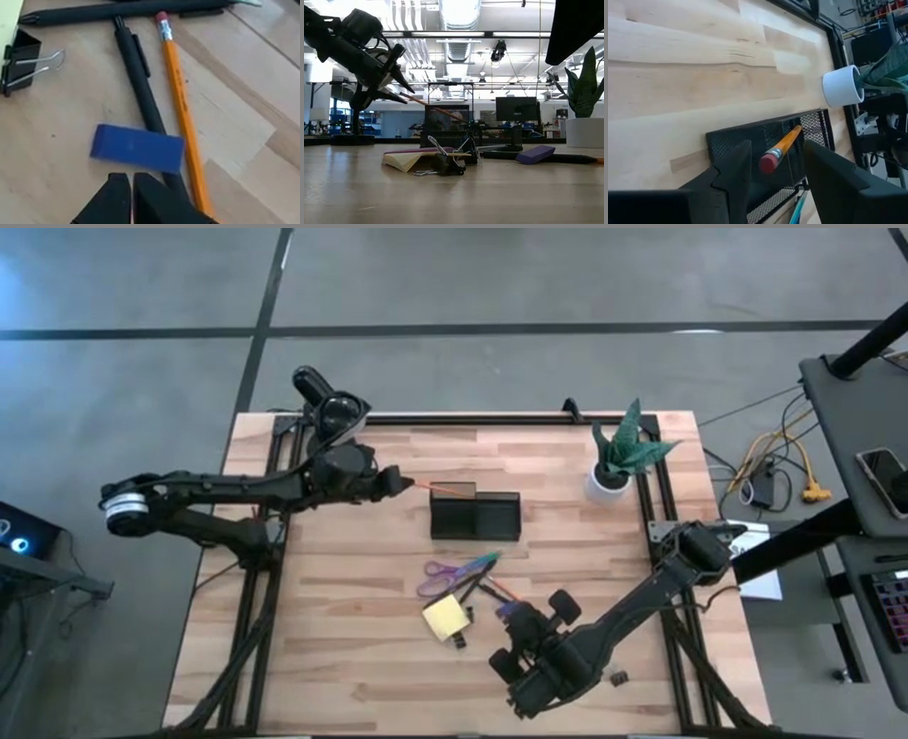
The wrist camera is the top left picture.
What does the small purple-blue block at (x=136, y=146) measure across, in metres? roughly 0.021 m
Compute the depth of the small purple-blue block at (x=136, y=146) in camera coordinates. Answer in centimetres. roughly 21.3 cm
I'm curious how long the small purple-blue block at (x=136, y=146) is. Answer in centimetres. roughly 5.1 cm
